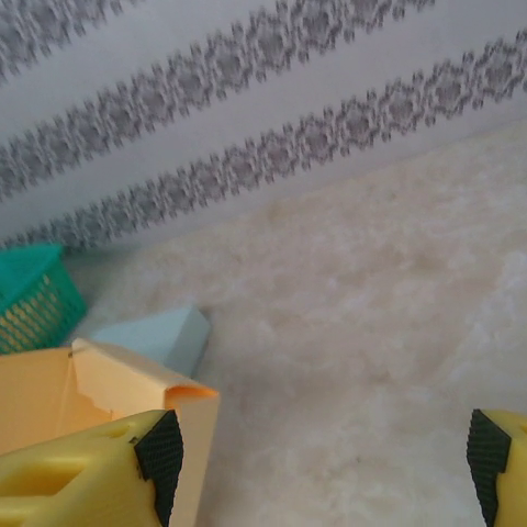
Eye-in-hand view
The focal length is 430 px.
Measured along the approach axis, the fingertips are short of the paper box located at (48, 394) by 13.3 centimetres.
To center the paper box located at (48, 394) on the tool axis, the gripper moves 16.7 centimetres to the left and 11.0 centimetres down.
